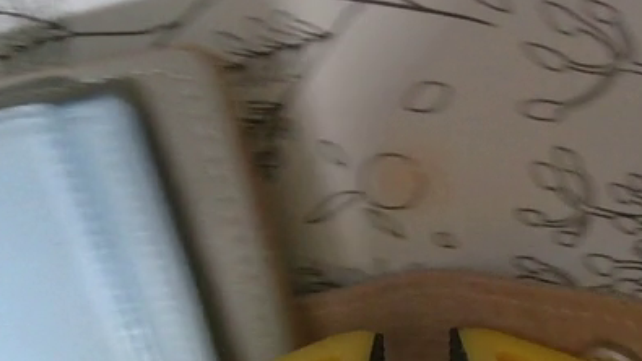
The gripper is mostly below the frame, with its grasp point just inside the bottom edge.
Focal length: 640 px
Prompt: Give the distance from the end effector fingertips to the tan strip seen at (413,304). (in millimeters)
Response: 8mm.

